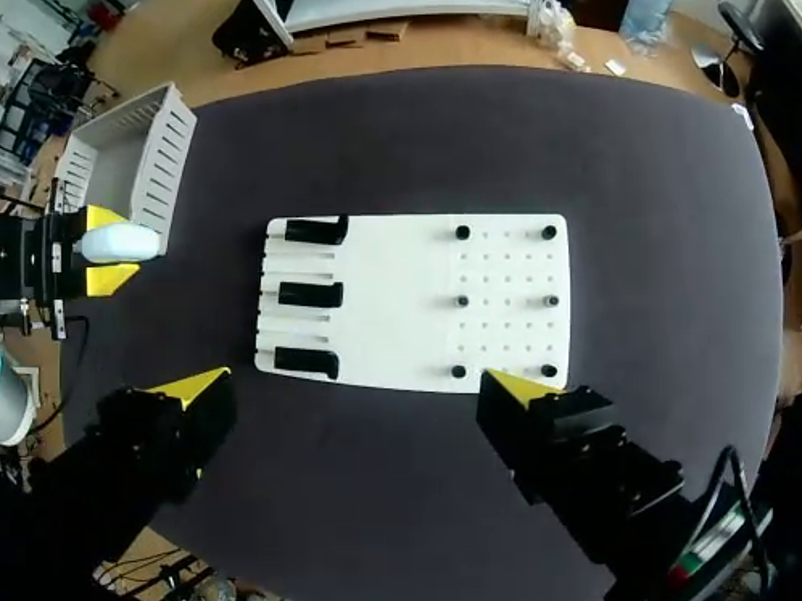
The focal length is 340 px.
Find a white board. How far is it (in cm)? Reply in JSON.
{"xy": [398, 332], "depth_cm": 29.5}
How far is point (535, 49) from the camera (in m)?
1.096
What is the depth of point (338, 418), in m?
0.297
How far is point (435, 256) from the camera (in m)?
0.300
